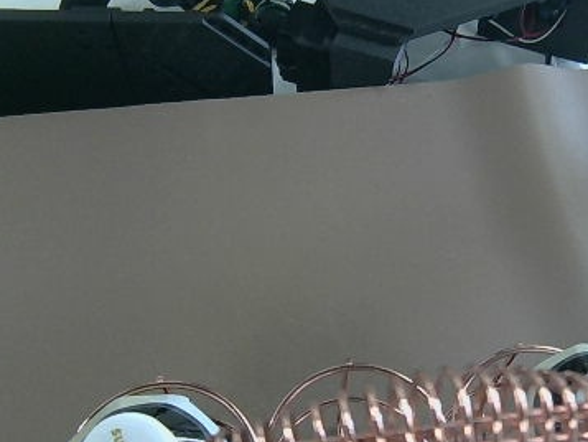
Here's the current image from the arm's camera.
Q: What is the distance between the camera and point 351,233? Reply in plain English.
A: 523 millimeters or so.
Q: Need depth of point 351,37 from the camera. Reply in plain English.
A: Approximately 584 millimeters.
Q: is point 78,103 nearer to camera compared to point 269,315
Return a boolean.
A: False
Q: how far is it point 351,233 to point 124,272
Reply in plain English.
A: Around 151 millimeters, point to point.
